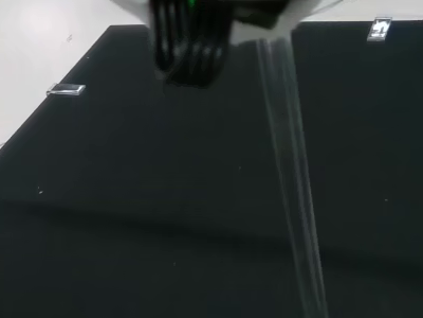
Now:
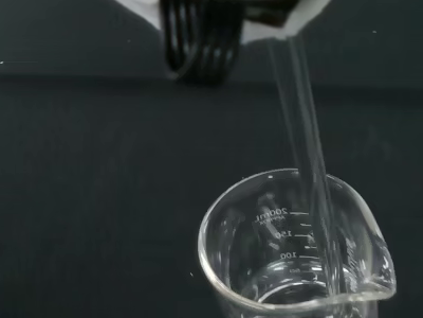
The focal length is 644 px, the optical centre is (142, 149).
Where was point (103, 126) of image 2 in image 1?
[132, 267]
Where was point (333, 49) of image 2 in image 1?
[347, 211]
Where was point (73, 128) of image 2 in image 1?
[104, 266]
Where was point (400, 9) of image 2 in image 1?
[409, 178]
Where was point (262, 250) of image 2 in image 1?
out of view
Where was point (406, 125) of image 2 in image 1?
[413, 297]
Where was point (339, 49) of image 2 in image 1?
[353, 212]
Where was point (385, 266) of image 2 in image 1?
out of view
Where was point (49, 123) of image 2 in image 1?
[82, 259]
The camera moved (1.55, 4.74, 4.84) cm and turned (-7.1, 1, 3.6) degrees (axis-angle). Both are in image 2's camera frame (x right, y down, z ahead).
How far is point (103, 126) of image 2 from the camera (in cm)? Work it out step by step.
Same point in image 1: (132, 267)
Lens distortion: small
Without the rotation = (132, 267) rotated by (7.1, -1, -3.6) degrees = (126, 187)
Parallax in y = 187 - 126 = 61 px
Pixels from centre = 187 - 149 = 38 px
Depth = (focal length * move down - pixels from centre * move ahead) / parallax = (644 * 4.74 - 38 * 4.84) / 61 = (3052.56 - 183.92) / 61 = 2868.64 / 61 = 47.0 cm
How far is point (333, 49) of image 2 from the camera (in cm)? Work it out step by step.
Same point in image 1: (347, 211)
Lens distortion: small
Without the rotation = (347, 211) rotated by (7.1, -1, -3.6) degrees = (335, 118)
Parallax in y = 118 - 49 = 69 px
Pixels from centre = 118 - 149 = -31 px
Depth = (focal length * move down - pixels from centre * move ahead) / parallax = (644 * 4.74 - (-31) * 4.84) / 69 = (3052.56 - (-150.04)) / 69 = 3202.6 / 69 = 46.4 cm
